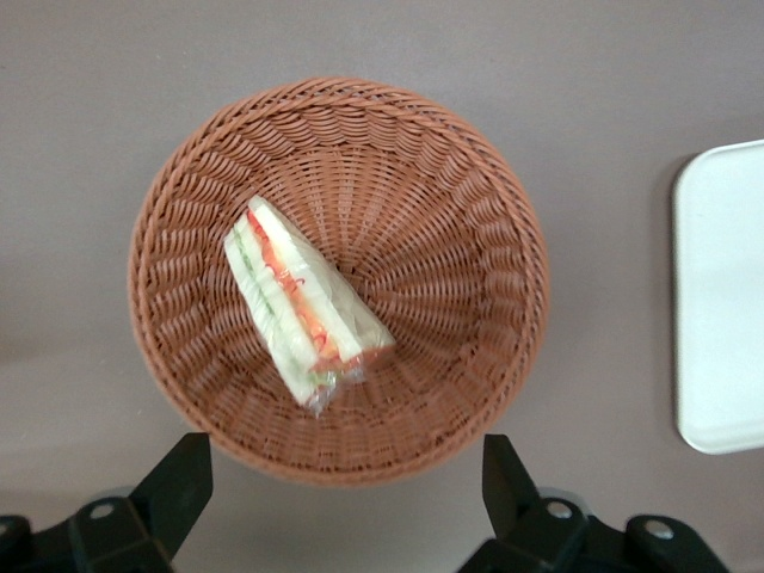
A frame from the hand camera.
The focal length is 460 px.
With pixel columns counted from the left edge, is the centre column minus the cream tray @ [721, 309]'s column negative or positive?
negative
Sliding the cream tray @ [721, 309] straight sideways out of the frame, which way is the longer trip, left or right?
left
